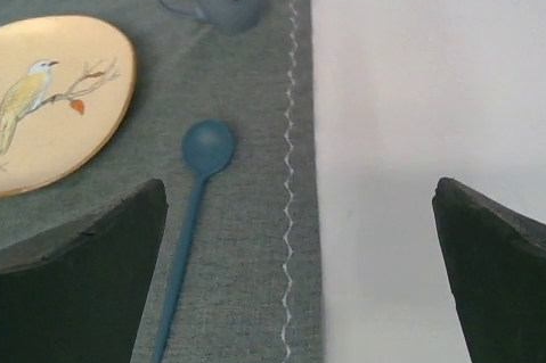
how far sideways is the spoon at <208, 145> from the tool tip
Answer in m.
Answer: 0.072 meters to the left
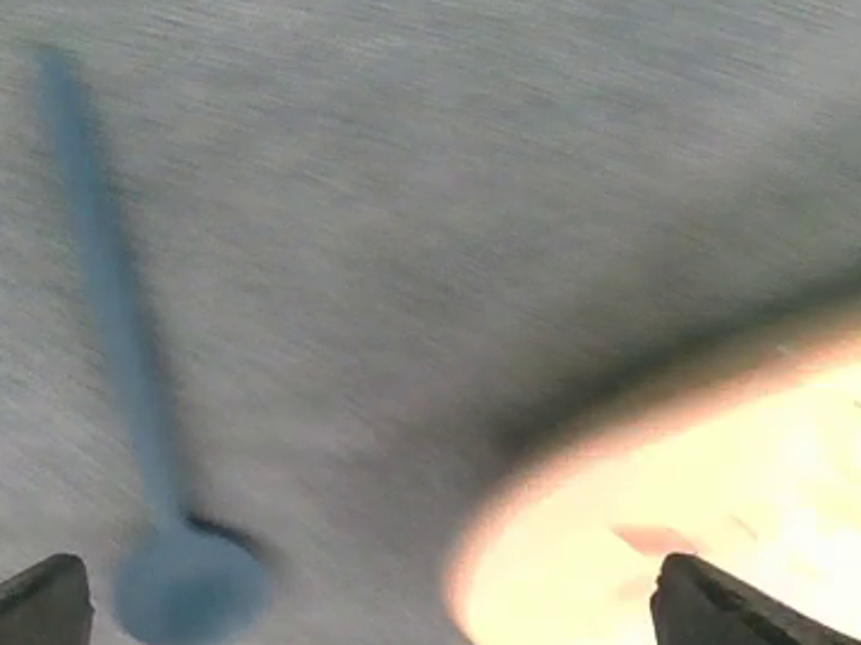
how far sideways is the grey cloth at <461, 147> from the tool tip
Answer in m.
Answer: 0.016 meters to the right
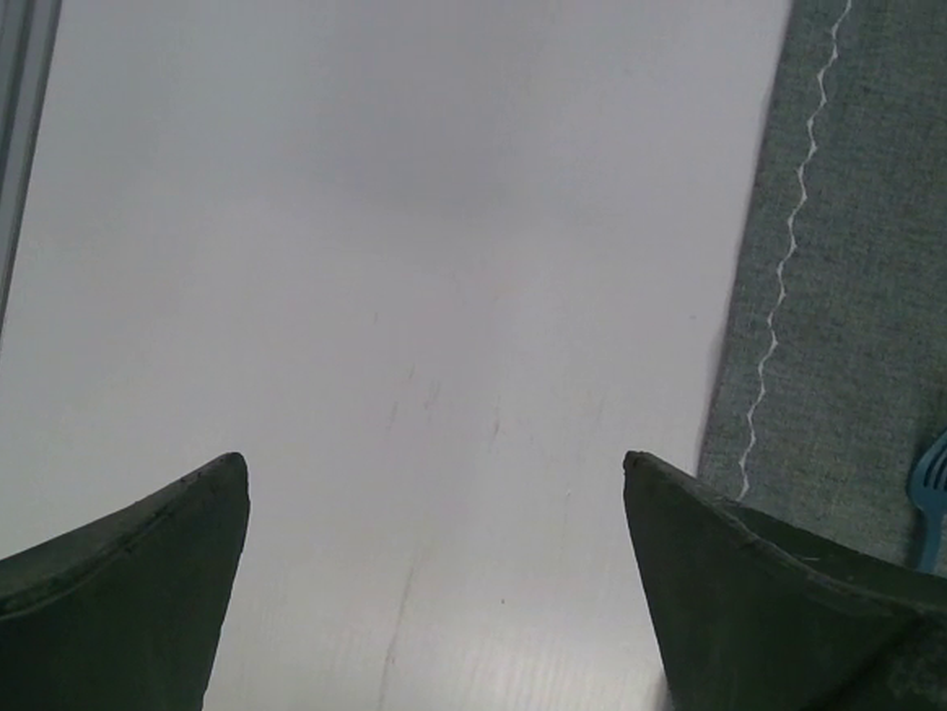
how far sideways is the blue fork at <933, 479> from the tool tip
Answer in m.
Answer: 0.229 meters to the right
